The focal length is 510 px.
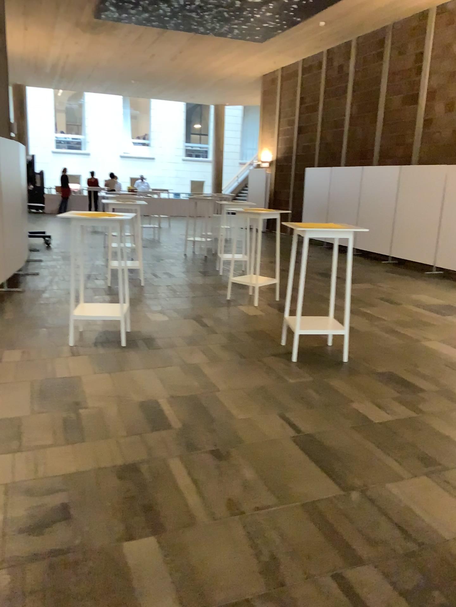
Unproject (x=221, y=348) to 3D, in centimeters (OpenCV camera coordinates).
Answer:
(-7, 43, 465)

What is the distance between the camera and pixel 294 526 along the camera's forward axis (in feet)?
7.56

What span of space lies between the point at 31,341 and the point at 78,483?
2.41 meters

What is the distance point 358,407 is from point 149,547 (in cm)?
192

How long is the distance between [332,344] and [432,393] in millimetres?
1193

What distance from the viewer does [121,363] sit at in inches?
166

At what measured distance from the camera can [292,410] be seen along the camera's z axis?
3.48m

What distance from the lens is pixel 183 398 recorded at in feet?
11.8

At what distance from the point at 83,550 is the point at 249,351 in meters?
2.70

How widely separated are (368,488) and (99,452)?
4.83 ft

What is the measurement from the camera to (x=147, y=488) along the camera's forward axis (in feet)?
8.36

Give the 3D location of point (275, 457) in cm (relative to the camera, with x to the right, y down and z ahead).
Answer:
(26, 89, 287)

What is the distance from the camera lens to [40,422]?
3178 mm

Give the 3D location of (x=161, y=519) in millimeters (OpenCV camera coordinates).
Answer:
(-310, 1002, 2326)

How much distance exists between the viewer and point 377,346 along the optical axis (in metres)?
4.89

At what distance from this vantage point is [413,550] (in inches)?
86.0

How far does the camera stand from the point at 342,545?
2193mm

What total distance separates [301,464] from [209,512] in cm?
66
